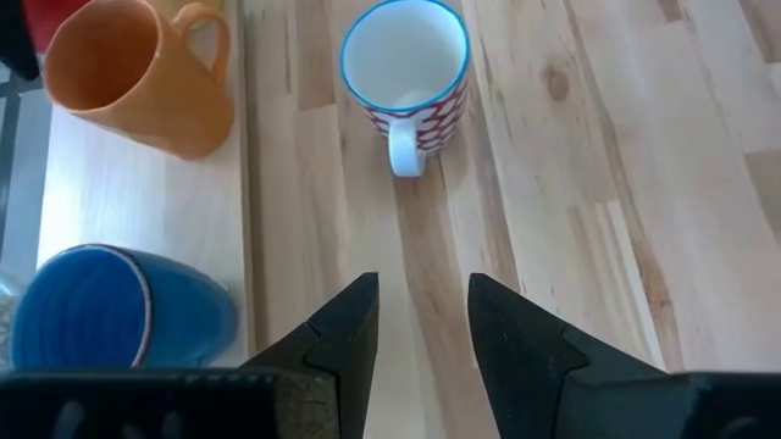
Input: A pointer held at the blue mug near [120, 310] should indicate the white mug near [405, 49]. Which way in the image does it aim horizontally, left or right?
[A] right [B] left
Output: A
Input: If you stuck a marker halfway between the blue mug near [120, 310] and the white mug near [405, 49], which side of the marker would the white mug near [405, 49] be on, right or left?
[A] left [B] right
Output: B
Input: Sorting the blue mug near [120, 310] and the white mug near [405, 49] by pixel row counted from the top, smallest first, which ends up first in the list: the blue mug near [120, 310] or the white mug near [405, 49]?
[A] the blue mug [B] the white mug
Output: B
